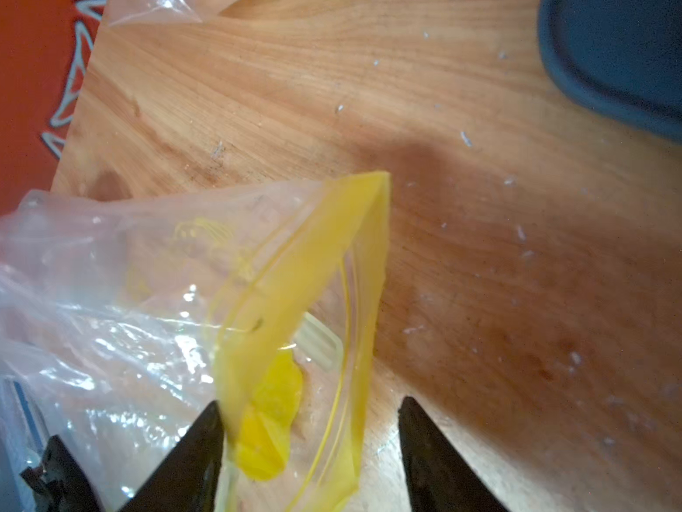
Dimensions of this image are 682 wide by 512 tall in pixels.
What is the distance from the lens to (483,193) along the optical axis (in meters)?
0.118

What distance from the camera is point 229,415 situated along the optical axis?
3.37 inches

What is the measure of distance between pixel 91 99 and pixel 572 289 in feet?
1.275

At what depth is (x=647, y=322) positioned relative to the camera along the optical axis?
0.324ft

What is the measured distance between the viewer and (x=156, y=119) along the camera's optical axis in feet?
0.694

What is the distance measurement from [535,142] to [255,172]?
13.3 cm

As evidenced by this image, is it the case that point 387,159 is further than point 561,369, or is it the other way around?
point 387,159

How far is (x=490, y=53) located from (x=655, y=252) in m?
0.083

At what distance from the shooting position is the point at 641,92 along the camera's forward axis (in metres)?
0.094

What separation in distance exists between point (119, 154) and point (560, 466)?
326 mm

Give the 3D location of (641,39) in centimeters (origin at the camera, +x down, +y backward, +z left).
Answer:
(-6.0, -9.4, -8.8)

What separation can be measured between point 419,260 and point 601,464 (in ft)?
0.264

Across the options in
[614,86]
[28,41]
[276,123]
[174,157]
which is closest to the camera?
[614,86]

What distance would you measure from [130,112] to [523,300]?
11.74 inches

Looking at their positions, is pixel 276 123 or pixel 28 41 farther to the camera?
pixel 28 41

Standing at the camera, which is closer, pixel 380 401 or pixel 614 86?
pixel 614 86

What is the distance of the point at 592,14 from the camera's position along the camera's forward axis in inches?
3.86

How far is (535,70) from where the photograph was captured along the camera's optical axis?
0.365ft

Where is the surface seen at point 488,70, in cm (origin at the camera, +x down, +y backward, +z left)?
(-6.7, -11.8, -5.6)

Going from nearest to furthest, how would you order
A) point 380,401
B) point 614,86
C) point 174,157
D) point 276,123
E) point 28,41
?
point 614,86, point 380,401, point 276,123, point 174,157, point 28,41

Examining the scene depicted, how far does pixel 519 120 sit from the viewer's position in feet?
0.372

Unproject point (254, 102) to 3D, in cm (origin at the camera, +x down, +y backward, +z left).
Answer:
(-8.6, -16.9, 5.3)

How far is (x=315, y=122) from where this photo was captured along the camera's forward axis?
0.151m
